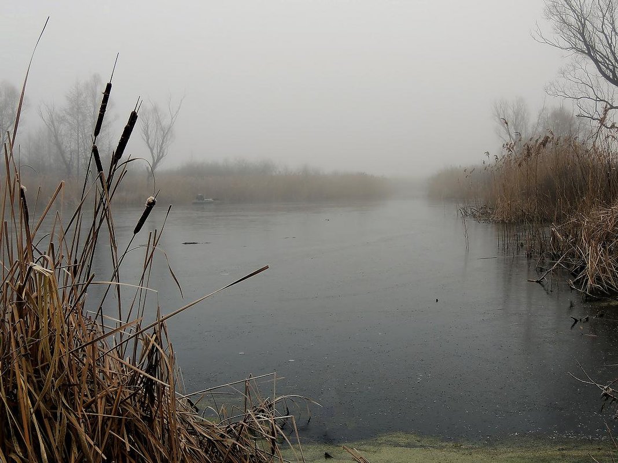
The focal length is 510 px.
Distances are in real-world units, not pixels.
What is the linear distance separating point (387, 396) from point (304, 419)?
1.72 feet

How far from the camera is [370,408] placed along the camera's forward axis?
2662 mm

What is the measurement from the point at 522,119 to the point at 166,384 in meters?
41.7

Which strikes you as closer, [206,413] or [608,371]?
[206,413]

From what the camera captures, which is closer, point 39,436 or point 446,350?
point 39,436

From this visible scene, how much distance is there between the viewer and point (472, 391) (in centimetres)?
285

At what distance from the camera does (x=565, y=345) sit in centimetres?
359

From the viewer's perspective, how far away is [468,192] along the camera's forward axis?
17938mm

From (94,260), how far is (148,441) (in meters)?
6.28

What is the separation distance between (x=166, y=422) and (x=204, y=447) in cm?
20

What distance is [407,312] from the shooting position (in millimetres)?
4559

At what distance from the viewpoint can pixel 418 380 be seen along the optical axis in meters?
3.02

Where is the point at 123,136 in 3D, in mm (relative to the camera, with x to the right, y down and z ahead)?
(-471, -241, 1307)

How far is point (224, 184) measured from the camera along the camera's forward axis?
31266mm

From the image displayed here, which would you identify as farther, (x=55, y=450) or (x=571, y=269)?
(x=571, y=269)

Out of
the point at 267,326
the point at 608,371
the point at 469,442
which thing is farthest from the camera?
the point at 267,326

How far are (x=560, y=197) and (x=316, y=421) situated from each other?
6.23 m

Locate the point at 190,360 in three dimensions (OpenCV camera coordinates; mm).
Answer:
(-777, 851, 3375)

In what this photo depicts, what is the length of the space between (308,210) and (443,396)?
16201 millimetres

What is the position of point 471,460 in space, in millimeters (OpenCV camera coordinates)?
(680, 959, 2146)

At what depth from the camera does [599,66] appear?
809 inches

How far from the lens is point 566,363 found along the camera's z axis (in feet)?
10.7

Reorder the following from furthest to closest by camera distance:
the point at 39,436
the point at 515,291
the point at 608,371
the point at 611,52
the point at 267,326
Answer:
1. the point at 611,52
2. the point at 515,291
3. the point at 267,326
4. the point at 608,371
5. the point at 39,436
